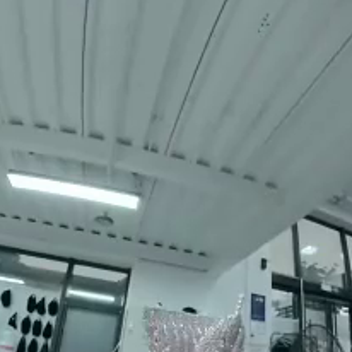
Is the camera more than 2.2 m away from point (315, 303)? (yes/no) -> Yes.
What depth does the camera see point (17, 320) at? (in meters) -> 2.749 m.
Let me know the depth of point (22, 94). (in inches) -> 76.1 in.
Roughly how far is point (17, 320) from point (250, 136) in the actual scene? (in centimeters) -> 356.4 cm.
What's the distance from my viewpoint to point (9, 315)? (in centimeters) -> 273.2 cm.
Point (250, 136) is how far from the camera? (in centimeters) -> 213.2 cm.
